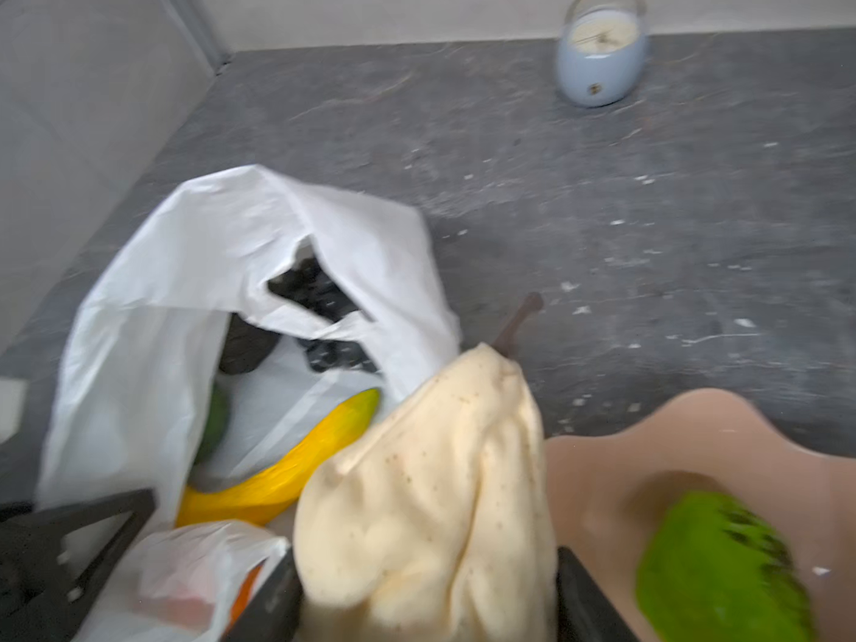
- aim check on the green fruit at 723,585, tolerance 2 in
- no
- To center the beige lumpy fruit at 425,471 on the gripper's axis, what sideways and vertical motion is required?
- 0.0 in left, 1.1 in up
- Is the green fruit at 723,585 beyond where the jaws end up after a 3 in advance along their pointing direction?
- no
